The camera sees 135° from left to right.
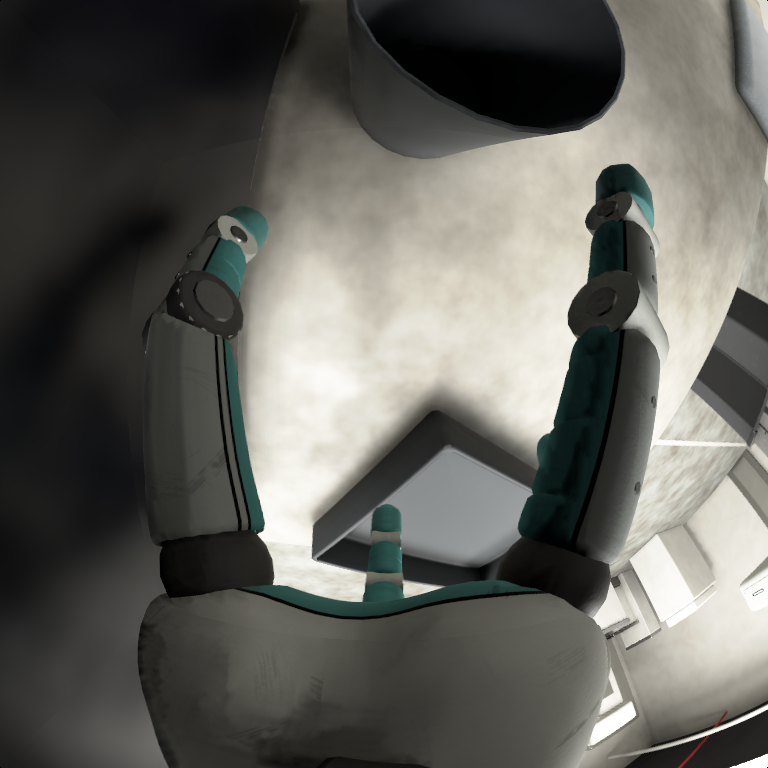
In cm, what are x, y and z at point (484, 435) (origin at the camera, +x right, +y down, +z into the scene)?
(10.0, 5.1, 31.3)

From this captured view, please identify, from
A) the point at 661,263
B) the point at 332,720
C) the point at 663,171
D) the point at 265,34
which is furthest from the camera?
the point at 661,263

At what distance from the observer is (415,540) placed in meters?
0.400

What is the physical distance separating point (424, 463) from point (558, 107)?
0.248 meters

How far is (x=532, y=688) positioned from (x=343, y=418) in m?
0.268

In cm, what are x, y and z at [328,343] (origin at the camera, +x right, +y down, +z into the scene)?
(-4.2, -3.1, 24.3)

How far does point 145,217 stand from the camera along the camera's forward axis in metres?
0.062

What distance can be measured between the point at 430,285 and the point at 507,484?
0.255 meters

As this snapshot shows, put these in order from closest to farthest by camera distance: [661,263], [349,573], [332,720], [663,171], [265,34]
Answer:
[332,720] → [265,34] → [663,171] → [661,263] → [349,573]

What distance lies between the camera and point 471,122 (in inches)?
2.82

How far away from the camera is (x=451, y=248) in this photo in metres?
0.212

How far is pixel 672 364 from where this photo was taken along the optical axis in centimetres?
29.6

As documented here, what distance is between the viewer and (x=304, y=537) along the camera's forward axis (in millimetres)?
383

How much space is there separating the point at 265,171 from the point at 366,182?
0.067 metres

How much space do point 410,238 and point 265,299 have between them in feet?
0.362

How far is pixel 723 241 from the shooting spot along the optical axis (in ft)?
0.683

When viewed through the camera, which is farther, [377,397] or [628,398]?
[377,397]

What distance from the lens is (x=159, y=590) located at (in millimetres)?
85

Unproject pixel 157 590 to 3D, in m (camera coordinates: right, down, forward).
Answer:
(-0.083, 0.076, 0.083)

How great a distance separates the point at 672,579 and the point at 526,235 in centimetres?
517.0

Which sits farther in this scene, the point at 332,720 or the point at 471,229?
the point at 471,229

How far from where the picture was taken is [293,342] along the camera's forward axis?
0.784 feet

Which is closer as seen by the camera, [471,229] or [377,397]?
[471,229]
